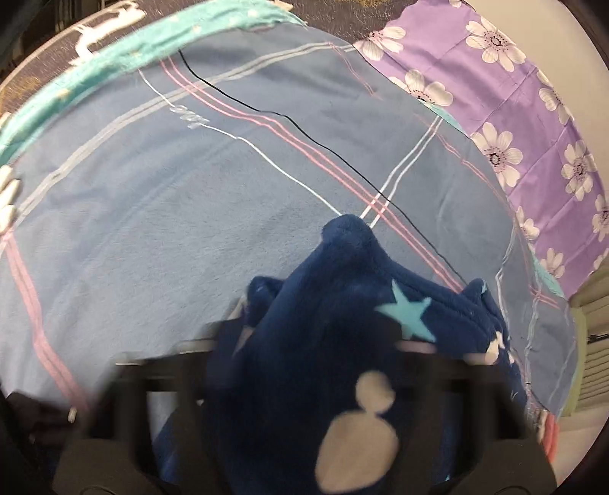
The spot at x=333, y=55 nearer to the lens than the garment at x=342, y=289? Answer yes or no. No.
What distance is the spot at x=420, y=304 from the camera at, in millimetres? 144 mm.
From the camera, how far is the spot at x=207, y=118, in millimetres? 221 mm.
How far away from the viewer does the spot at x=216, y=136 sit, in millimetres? 203 mm.
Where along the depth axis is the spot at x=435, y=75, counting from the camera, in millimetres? 522 mm.
